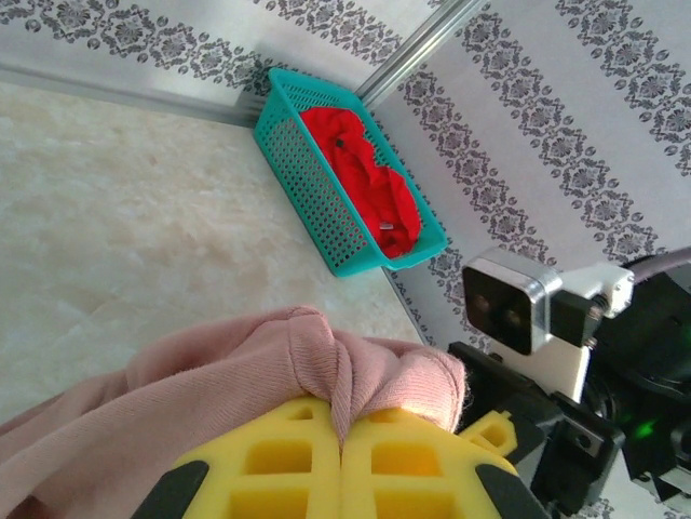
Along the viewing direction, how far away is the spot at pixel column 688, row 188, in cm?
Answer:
58.2 cm.
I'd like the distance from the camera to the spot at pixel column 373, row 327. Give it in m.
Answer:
0.658 m.
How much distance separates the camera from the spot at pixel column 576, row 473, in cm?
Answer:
19.8 cm.
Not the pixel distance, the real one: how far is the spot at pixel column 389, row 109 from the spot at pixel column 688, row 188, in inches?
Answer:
19.6 in.
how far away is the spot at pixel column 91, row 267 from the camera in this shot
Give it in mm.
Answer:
390 mm.
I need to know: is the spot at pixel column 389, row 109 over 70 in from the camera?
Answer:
No.
